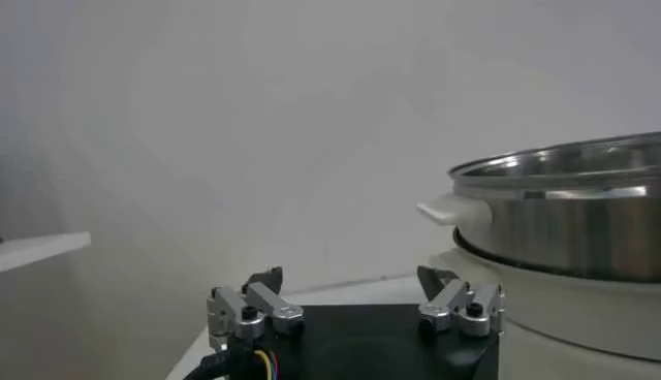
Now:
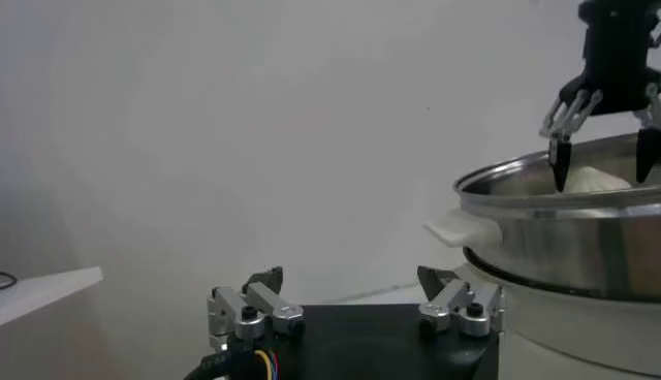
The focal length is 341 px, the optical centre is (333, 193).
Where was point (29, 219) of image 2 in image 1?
[18, 183]
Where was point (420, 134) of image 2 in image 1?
[418, 128]
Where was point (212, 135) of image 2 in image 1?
[211, 113]
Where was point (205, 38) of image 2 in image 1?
[211, 15]
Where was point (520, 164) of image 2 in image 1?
[514, 159]
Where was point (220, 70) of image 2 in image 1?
[224, 48]
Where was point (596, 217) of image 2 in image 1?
[583, 198]
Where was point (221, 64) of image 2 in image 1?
[226, 42]
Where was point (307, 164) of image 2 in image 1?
[304, 149]
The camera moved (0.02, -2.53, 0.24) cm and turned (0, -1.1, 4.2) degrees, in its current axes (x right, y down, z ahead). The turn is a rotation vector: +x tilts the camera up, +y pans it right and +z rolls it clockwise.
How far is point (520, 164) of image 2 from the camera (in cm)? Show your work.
Same point in image 1: (514, 159)
Lens distortion: small
Corrected for the turn = (514, 159) rotated by (0, 1.1, -4.2) degrees = (519, 145)
Shift in y = 145 − 164 = -19 px
Pixels from centre = 145 − 193 = -48 px
Depth = (focal length × move down − pixels from centre × move ahead) / shift = (341 × (-2.53) − (-48) × 0.24) / (-19) = (-862.73 − (-11.52)) / (-19) = -851.21 / (-19) = 44.8 cm
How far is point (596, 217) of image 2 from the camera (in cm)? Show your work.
Same point in image 1: (583, 198)
Lens distortion: small
Corrected for the turn = (583, 198) rotated by (0, 1.1, -4.2) degrees = (593, 179)
Shift in y = 179 − 217 = -38 px
Pixels from centre = 179 − 193 = -14 px
Depth = (focal length × move down − pixels from centre × move ahead) / shift = (341 × (-2.53) − (-14) × 0.24) / (-38) = (-862.73 − (-3.36)) / (-38) = -859.37 / (-38) = 22.6 cm
